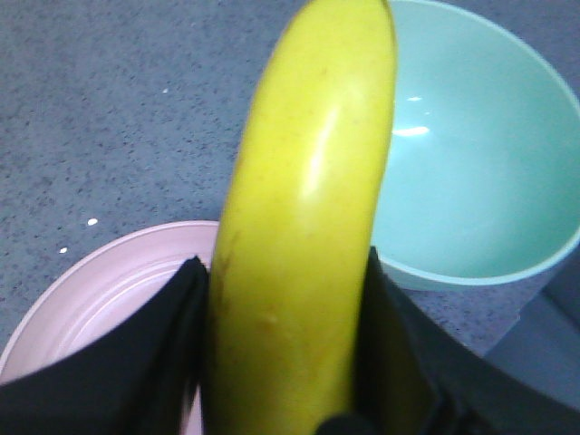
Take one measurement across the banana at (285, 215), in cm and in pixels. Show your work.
Real span ~ 3.6 cm
Edge pixels: (223, 206), (371, 228)
Apparent span = sqrt((371 - 223)**2 + (228 - 206)**2) = 150 px
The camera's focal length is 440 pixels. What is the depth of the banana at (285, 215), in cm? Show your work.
Depth = focal length * real span / apparent span = 440 * 3.6 / 150 = 10.6 cm
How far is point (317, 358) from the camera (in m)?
0.098
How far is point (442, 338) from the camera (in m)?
0.085
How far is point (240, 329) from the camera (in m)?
0.097
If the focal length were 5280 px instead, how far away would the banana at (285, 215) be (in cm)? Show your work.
Depth = focal length * real span / apparent span = 5280 * 3.6 / 150 = 126.7 cm
